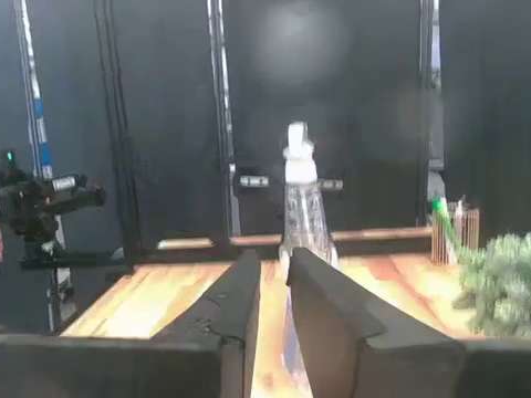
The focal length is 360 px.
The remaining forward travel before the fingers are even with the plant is 19 centimeters.
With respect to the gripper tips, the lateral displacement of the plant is 26 centimeters to the right.
